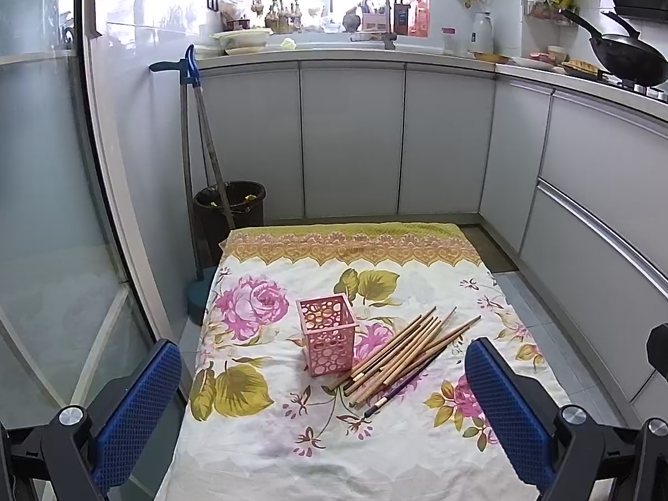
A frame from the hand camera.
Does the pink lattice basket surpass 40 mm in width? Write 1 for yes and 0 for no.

1

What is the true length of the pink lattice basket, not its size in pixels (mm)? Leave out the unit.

118

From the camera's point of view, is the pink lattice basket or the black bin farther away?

black bin

